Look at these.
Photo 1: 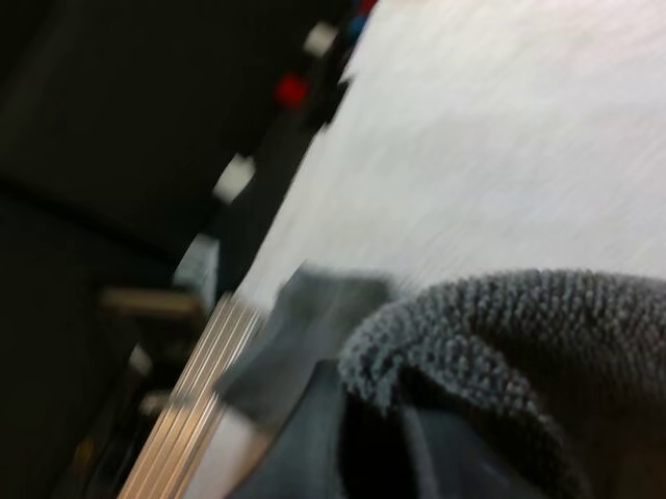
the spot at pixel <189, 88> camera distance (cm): 101.3
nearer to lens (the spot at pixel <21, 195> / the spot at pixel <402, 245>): spot at pixel <402, 245>
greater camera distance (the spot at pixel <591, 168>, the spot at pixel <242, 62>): spot at pixel <242, 62>
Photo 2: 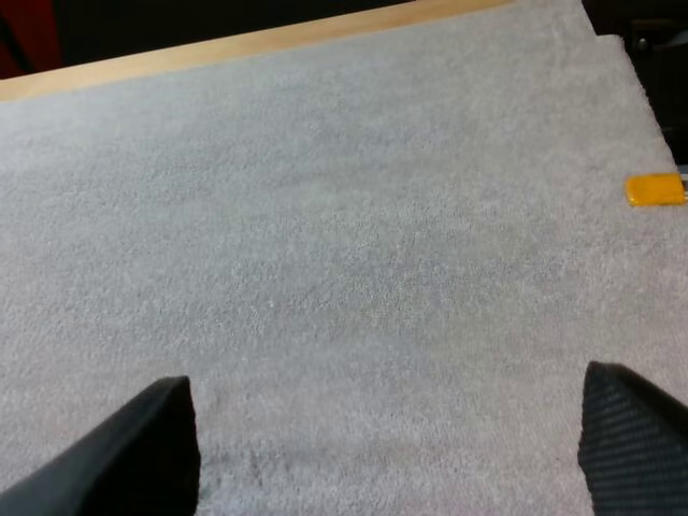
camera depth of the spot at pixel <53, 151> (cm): 64.8
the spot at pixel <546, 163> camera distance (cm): 48.9
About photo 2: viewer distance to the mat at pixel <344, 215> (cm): 49.7
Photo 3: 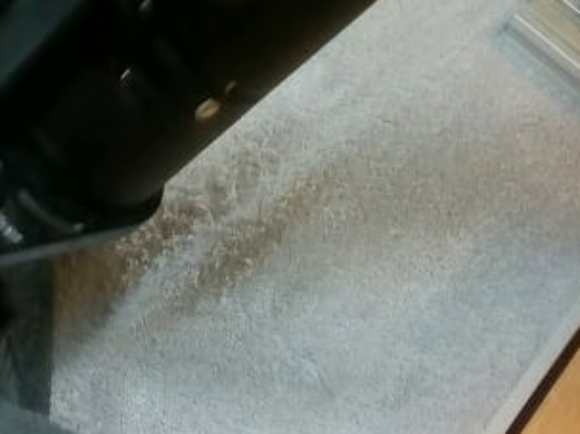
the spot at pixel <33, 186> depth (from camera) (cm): 27.9
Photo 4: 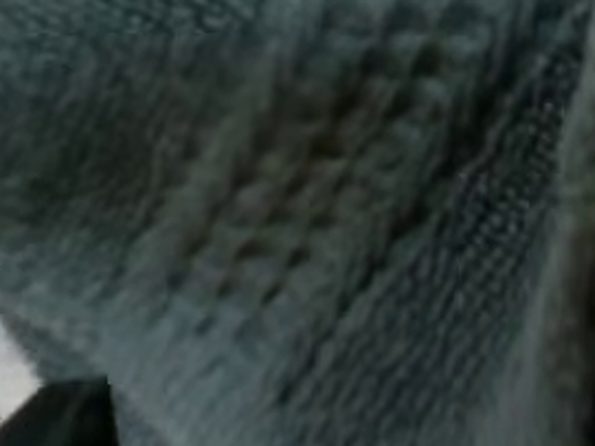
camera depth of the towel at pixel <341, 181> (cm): 15.3
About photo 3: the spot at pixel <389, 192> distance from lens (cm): 52.3
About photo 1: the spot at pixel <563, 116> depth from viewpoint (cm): 50.9
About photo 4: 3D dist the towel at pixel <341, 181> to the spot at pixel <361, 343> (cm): 1.9
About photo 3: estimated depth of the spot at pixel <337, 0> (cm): 25.7
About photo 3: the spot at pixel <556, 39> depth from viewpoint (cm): 60.4
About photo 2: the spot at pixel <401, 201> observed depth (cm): 49.4
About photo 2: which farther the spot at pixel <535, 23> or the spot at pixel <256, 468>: spot at pixel <535, 23>
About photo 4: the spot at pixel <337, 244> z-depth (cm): 15.2
